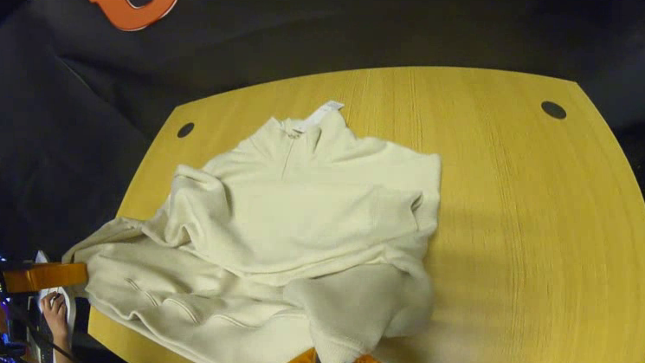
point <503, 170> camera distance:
0.362 m
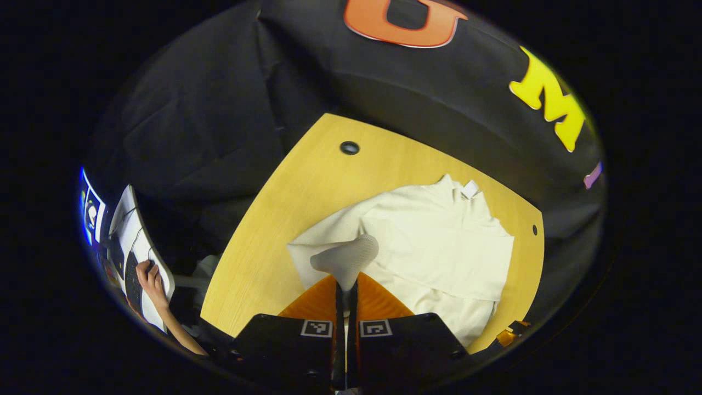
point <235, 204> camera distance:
0.798 m
